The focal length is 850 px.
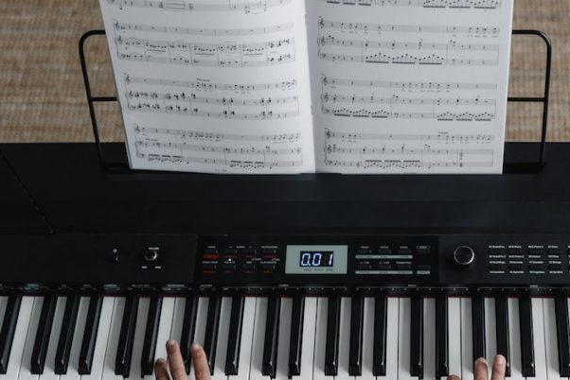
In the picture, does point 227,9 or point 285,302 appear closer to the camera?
point 227,9

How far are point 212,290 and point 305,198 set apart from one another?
22 centimetres

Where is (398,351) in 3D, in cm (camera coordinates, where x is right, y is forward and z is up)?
(19, 140, -27)

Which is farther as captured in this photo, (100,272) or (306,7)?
(100,272)

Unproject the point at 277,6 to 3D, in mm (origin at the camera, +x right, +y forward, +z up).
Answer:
(-10, 1235, 265)

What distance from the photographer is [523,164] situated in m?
1.50

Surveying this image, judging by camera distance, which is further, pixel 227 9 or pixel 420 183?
pixel 420 183

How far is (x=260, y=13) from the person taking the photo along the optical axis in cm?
124

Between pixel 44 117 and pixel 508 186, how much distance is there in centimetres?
152

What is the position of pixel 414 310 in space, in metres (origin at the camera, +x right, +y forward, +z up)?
(0.22, 1.42, -0.20)

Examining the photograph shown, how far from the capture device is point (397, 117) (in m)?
1.36

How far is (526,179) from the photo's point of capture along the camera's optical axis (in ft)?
4.84

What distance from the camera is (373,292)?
1434 mm

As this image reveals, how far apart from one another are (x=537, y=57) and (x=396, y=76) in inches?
50.9

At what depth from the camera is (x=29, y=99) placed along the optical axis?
2.54m

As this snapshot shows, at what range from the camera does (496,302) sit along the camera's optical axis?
1417 mm

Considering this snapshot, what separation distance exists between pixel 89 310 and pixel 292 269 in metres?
0.36

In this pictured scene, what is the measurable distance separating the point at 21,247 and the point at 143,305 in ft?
0.76

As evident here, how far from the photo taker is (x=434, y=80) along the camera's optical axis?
131 cm

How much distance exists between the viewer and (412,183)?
1.49 metres

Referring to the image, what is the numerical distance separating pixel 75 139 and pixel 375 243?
1287 millimetres
